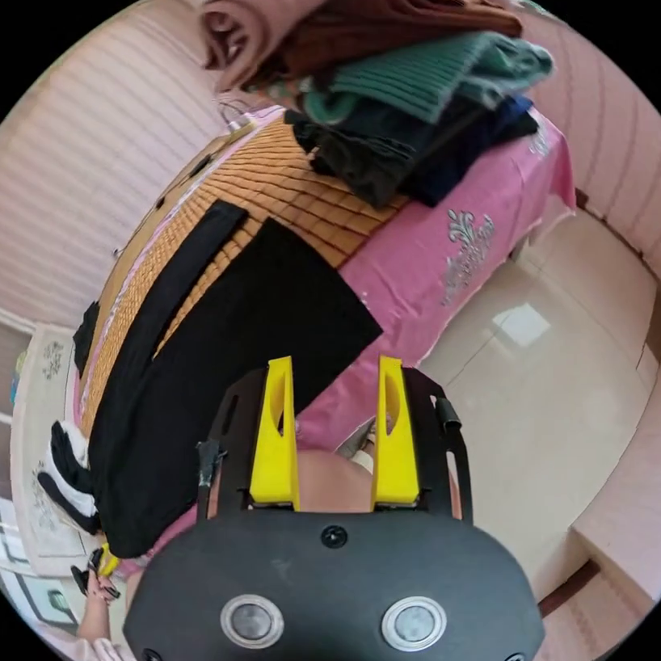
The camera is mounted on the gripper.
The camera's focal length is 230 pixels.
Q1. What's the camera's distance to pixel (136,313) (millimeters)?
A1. Roughly 417 mm.

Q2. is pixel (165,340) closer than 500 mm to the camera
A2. Yes.

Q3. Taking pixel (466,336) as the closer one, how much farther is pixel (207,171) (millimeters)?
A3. Roughly 83 mm.

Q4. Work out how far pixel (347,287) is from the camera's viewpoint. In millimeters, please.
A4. Roughly 174 mm.

